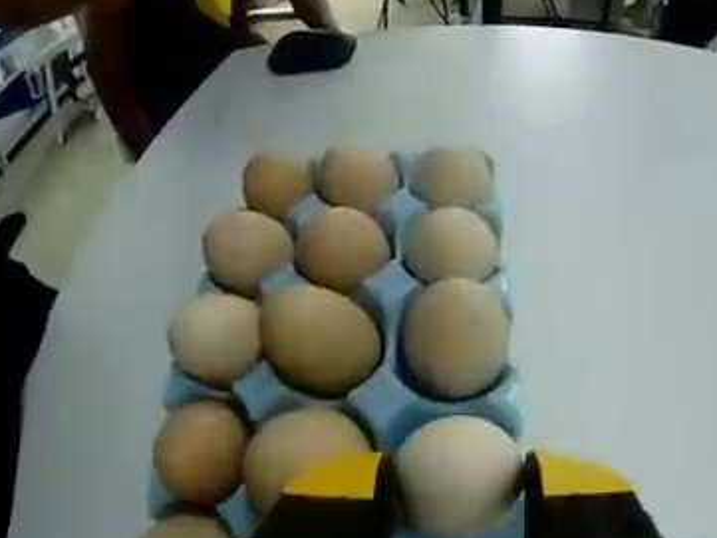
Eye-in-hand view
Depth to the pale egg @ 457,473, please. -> 9.3cm
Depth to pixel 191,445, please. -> 13.3cm
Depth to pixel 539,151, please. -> 26.0cm
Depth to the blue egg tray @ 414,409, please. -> 13.7cm
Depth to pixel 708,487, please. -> 11.4cm
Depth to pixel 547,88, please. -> 31.0cm
